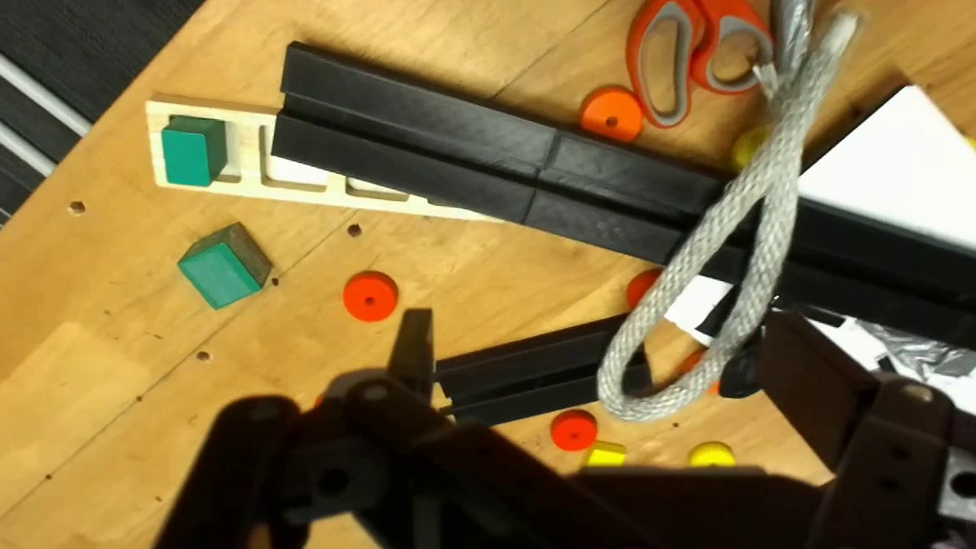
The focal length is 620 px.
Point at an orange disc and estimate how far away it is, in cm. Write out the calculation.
Pixel: (371, 293)
Opposite edges: (343, 296), (397, 296)
Size in the image = 397 - 343 = 54 px
Physical size ≈ 3.7 cm
Depth = focal length * physical size / size in the image = 620 * 3.7 / 54 = 42.5 cm
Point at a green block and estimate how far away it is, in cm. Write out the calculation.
Pixel: (225, 266)
Opposite edges: (196, 289), (256, 244)
Size in the image = sqrt((256 - 196)^2 + (289 - 244)^2) = 75 px
Physical size ≈ 4.6 cm
Depth = focal length * physical size / size in the image = 620 * 4.6 / 75 = 38.0 cm
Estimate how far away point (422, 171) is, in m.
0.357
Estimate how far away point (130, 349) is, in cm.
45.2
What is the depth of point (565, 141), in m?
0.349
